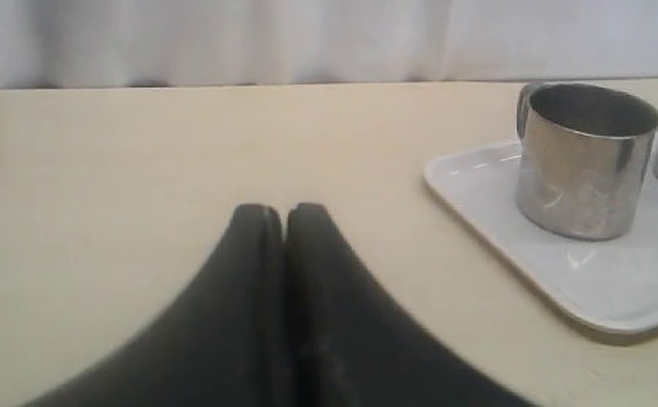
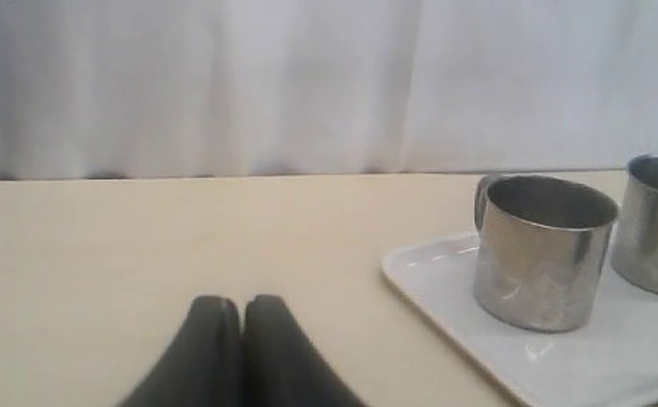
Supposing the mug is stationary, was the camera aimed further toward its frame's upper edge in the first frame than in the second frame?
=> no
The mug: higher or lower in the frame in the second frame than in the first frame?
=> lower
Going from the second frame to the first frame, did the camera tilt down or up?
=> down
